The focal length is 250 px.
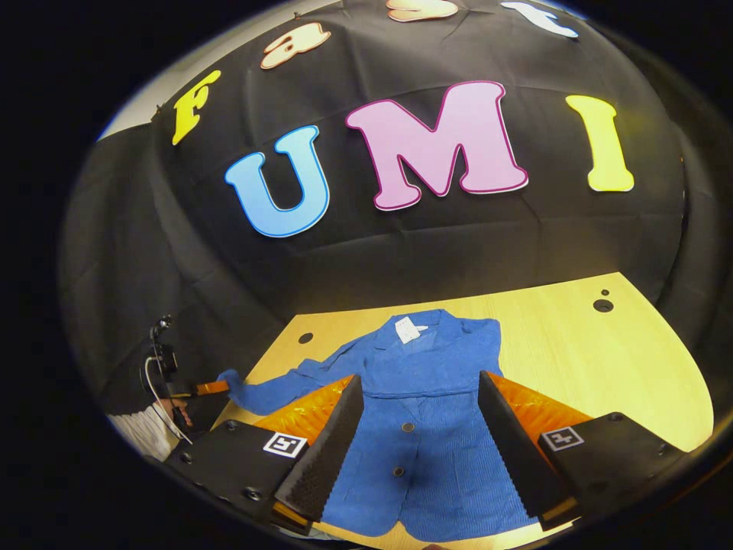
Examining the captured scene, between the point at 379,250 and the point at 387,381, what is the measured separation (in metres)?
0.37

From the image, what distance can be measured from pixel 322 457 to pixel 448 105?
0.59 metres

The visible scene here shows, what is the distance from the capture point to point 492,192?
1.490 ft

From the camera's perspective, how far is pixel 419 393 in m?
0.39

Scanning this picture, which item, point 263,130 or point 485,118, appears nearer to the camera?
point 485,118

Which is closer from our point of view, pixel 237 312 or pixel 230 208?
pixel 230 208

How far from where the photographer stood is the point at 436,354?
1.548ft

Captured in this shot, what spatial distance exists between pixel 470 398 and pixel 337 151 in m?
0.64

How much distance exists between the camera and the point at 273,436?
0.07 m

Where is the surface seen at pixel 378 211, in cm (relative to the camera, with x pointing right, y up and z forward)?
(2.5, 17.3, 57.6)

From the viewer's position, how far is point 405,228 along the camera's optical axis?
1.912 feet

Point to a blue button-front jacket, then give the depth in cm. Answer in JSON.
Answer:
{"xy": [417, 427], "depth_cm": 32.0}

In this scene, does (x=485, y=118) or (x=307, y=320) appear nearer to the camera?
(x=485, y=118)

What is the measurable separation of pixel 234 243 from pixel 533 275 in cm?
93.3

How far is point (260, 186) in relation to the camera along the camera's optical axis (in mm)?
602

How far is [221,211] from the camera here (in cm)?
67.8

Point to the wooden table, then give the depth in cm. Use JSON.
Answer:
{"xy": [592, 359], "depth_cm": 27.3}

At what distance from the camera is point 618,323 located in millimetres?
301

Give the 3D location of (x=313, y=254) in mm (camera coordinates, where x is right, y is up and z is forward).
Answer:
(-158, 67, 708)
